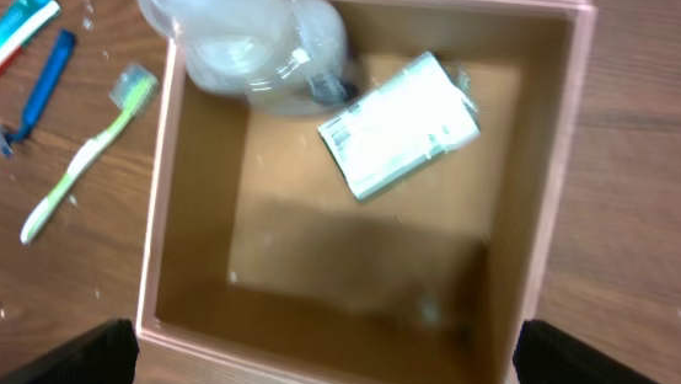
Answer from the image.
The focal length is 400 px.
Is the toothpaste at [35, 8] on the left or right of the gripper as seen in the photo? Tell me briefly.
=> My answer: left.
I'm the arm. In my wrist camera, how far is the toothpaste at [35, 8] above or below where I'm pointing? Tell me briefly.
=> 78 mm up in the tool frame.
What is the remaining forward travel for the fingers to reach the toothpaste at [35, 8]? Answer in a sentence.
=> That'd be 290 mm.
